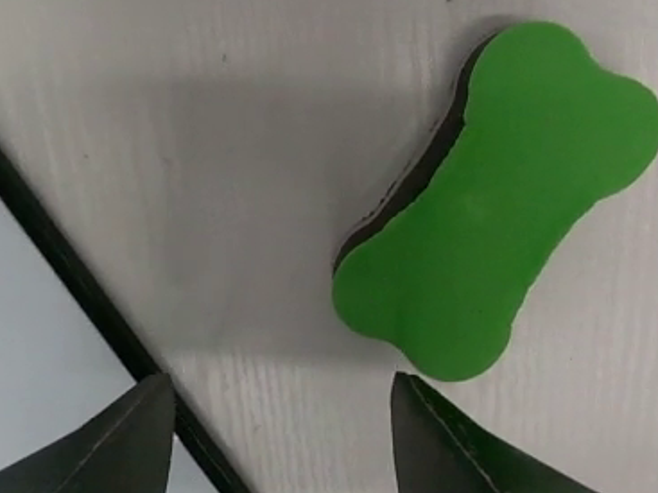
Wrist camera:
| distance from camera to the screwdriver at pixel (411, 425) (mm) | Screwdriver not found |
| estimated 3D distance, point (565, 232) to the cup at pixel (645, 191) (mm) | Not found |
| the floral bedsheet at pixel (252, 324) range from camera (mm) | Not in view |
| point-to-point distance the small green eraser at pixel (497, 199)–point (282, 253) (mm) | 50 |
